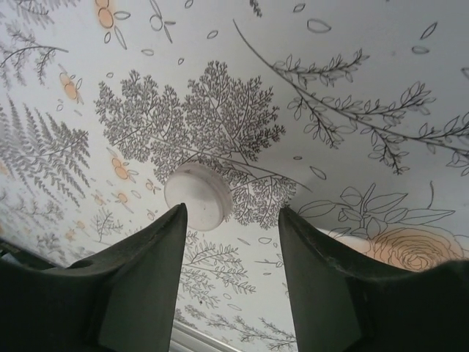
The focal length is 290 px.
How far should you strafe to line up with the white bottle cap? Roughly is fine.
left: 0.02 m
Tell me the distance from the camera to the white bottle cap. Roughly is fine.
about 0.16 m
